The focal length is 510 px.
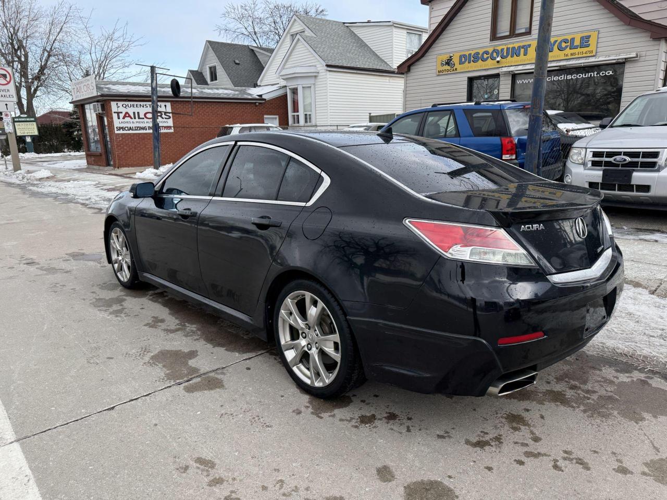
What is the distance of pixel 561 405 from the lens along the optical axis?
3.04m

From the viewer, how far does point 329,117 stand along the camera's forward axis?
25.8m

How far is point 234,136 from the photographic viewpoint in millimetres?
3926

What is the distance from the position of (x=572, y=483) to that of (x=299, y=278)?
68.1 inches

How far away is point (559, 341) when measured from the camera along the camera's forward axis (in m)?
2.55

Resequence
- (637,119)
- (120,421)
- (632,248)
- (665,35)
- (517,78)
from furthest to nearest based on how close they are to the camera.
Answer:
(517,78), (665,35), (637,119), (632,248), (120,421)

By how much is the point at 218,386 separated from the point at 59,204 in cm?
1120

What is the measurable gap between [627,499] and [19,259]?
7.31 meters

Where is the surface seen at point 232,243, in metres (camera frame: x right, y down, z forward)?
(-0.70, -0.04, 3.55)

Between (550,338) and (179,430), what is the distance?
6.62ft

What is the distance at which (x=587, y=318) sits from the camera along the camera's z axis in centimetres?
267

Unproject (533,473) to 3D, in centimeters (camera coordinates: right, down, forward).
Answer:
(95, 106, 244)

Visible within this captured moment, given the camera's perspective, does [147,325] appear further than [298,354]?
Yes

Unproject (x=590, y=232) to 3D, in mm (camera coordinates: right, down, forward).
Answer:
(1447, -98, 2895)

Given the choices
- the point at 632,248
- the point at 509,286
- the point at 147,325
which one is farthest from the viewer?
the point at 632,248

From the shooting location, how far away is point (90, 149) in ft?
77.4

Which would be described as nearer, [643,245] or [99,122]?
[643,245]

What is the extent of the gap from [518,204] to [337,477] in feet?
5.28

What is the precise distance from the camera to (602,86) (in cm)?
1420

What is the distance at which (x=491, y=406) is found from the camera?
3074 mm

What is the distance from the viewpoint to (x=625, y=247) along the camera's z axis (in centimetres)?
622

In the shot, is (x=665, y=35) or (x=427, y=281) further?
(x=665, y=35)

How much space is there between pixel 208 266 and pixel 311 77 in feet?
78.1
